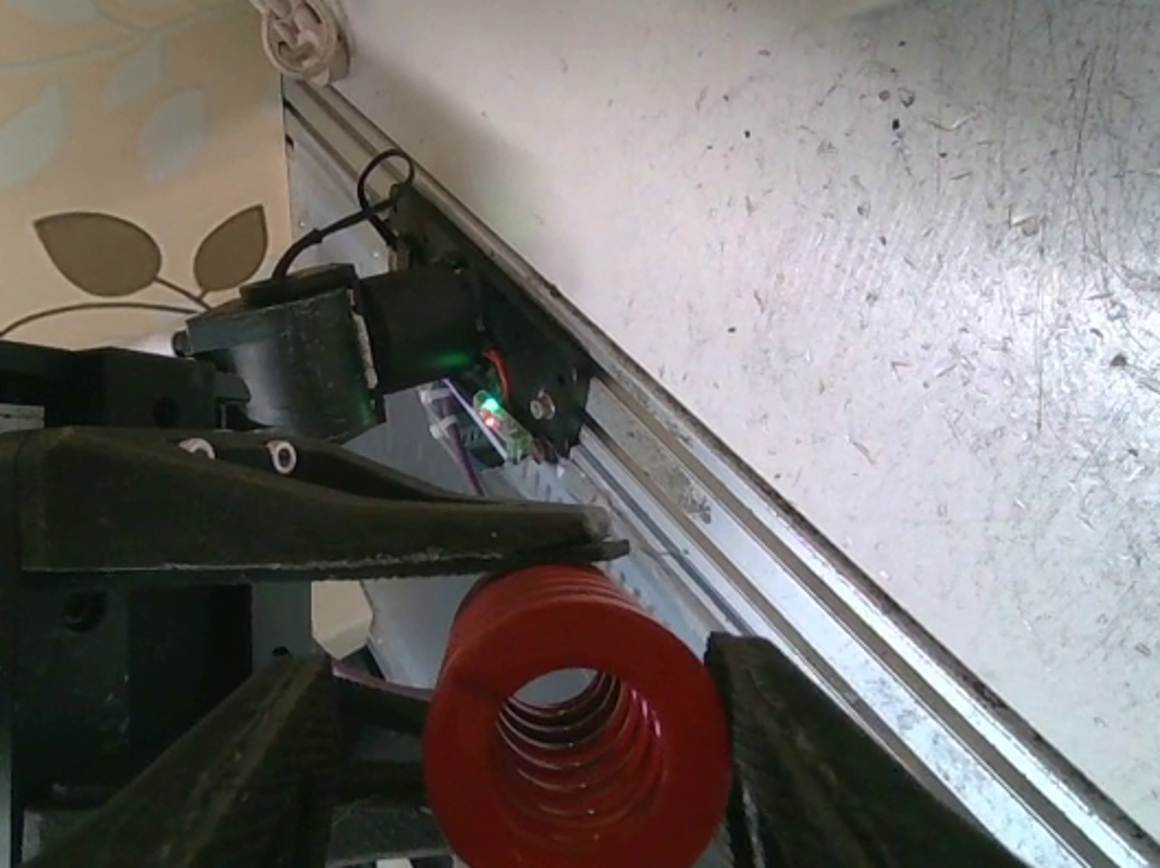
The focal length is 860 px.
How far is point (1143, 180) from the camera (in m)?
0.185
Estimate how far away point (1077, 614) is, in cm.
22.1
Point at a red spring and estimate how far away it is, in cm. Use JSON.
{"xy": [580, 805], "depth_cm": 8.9}
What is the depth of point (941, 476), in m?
0.245
